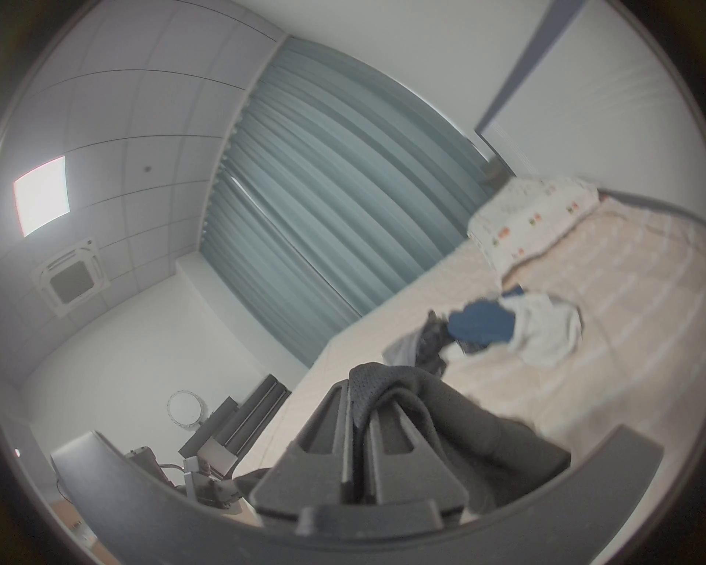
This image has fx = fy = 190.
Operator: Next, the distance between the spot at (313,319) and the spot at (428,258).
(A) 1.50 m (B) 3.21 m
Robot: A
Operator: What distance separates the spot at (261,178) from the camera?
(A) 1.73 m (B) 2.97 m
Robot: A
Operator: depth of the spot at (313,319)
(A) 1.18 m (B) 4.38 m (C) 8.43 m (D) 2.27 m
Robot: D
Operator: Estimate the distance from the camera to the spot at (356,299).
(A) 1.91 m (B) 3.14 m
Robot: A
